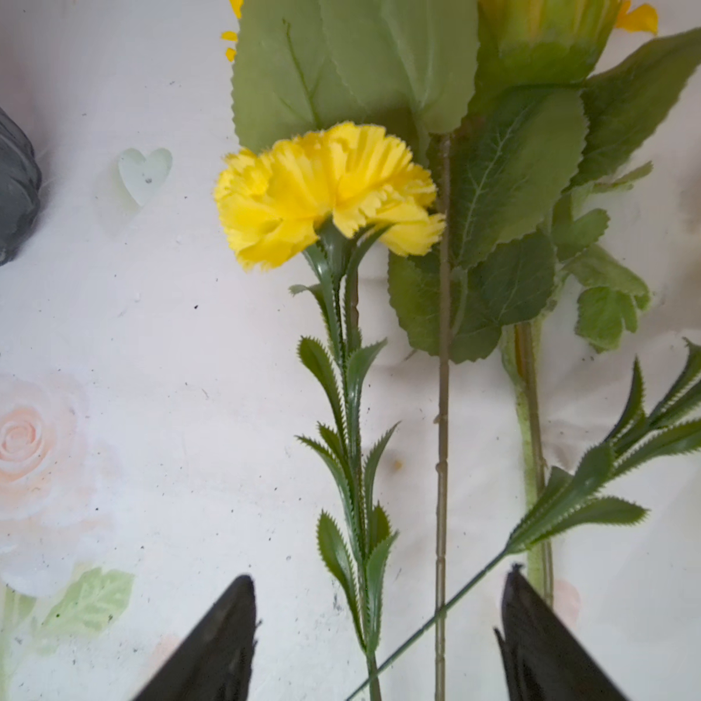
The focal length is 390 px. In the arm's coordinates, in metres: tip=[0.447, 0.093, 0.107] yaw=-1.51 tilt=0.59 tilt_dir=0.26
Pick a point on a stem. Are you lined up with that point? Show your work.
Stem: pixel (447, 139)
Going straight down, the gripper lands at: (405, 503)
Offset right in the picture ≈ 0.019 m
Offset up in the picture ≈ 0.133 m
Picture right, in the arm's axes = (cos(yaw), sin(yaw)) = (cos(-1.51), sin(-1.51)) = (0.061, -0.998)
Picture up, in the arm's axes = (-sin(yaw), cos(yaw)) = (0.998, 0.061)
Move = offset right × picture right + offset up × picture up = 0.019 × (0.061, -0.998) + 0.133 × (0.998, 0.061) = (0.134, -0.011) m
Target = tip + move = (0.447, 0.093) + (0.134, -0.011) = (0.581, 0.082) m
Length of the move = √(0.134² + (-0.011)²) = 0.134 m
Lined up (within 0.02 m)? 0.134 ≥ 0.02, so no
